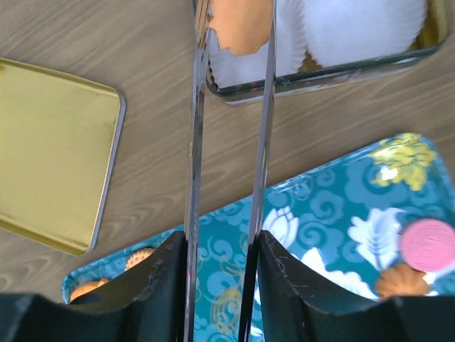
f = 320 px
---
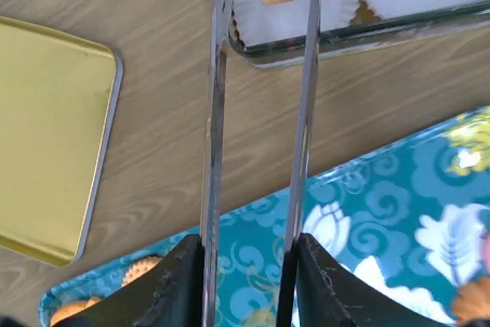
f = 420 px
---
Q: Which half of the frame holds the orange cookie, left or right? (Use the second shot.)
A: Right.
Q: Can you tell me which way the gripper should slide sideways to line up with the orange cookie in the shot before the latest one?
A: Right.
